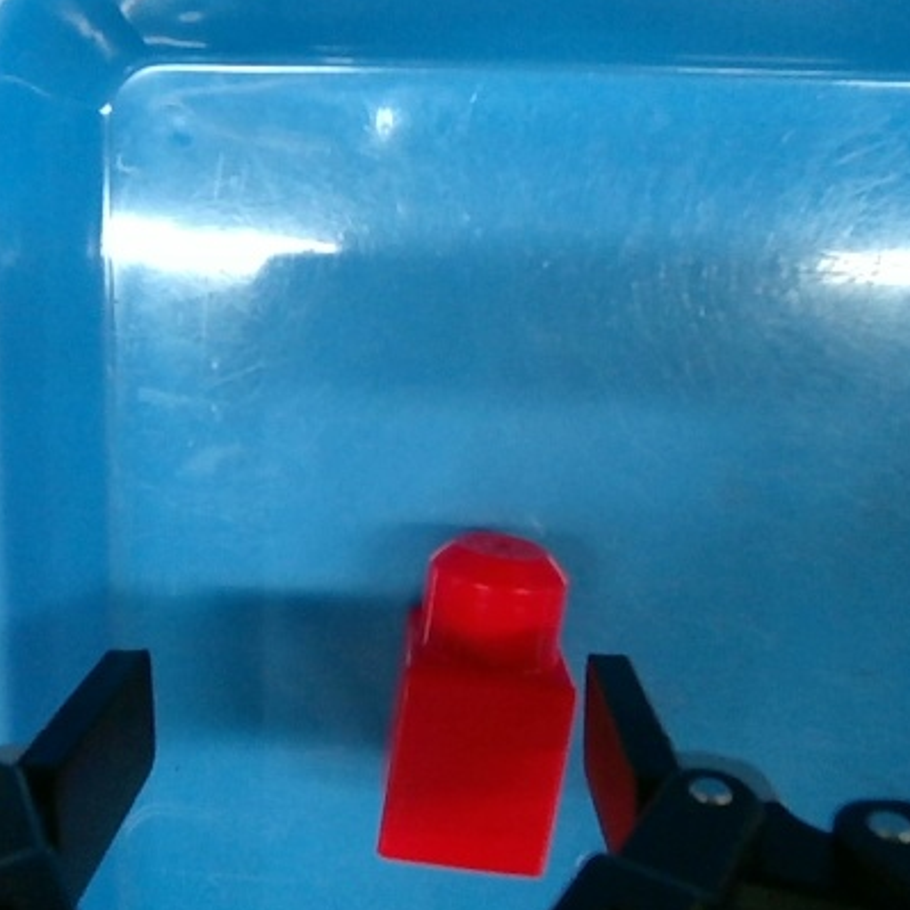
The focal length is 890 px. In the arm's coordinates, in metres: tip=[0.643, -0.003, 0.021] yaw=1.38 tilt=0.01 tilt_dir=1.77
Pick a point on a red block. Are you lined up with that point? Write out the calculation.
Red block: at (477, 744)
Going straight down, the gripper lands at: (372, 674)
Offset right in the image ≈ 0.020 m
Offset up in the image ≈ -0.001 m
Image right, in the arm's axes = (cos(yaw), sin(yaw)) = (cos(1.38), sin(1.38)) = (0.190, 0.982)
Image up, in the arm's axes = (-sin(yaw), cos(yaw)) = (-0.982, 0.190)
Move = offset right * image right + offset up * image up = 0.020 * (0.190, 0.982) + (-0.001) * (-0.982, 0.190) = (0.005, 0.019) m
Target = tip + move = (0.643, -0.003) + (0.005, 0.019) = (0.648, 0.016) m
Length of the move = sqrt(0.005^2 + 0.019^2) = 0.01965 m
Lined up (within 0.02 m)? 0.01965 < 0.02, so yes
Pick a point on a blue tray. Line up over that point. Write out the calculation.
Blue tray: at (30, 402)
Going straight down, the gripper lands at: (372, 674)
Offset right in the image ≈ -0.059 m
Offset up in the image ≈ 0.060 m
Image right, in the arm's axes = (cos(yaw), sin(yaw)) = (cos(1.38), sin(1.38)) = (0.190, 0.982)
Image up, in the arm's axes = (-sin(yaw), cos(yaw)) = (-0.982, 0.190)
Move = offset right * image right + offset up * image up = -0.059 * (0.190, 0.982) + 0.060 * (-0.982, 0.190) = (-0.070, -0.047) m
Target = tip + move = (0.643, -0.003) + (-0.070, -0.047) = (0.573, -0.050) m
Length of the move = sqrt((-0.070)^2 + (-0.047)^2) = 0.084 m
Lined up to begin with (within 0.02 m)? 0.084 >= 0.02, so no
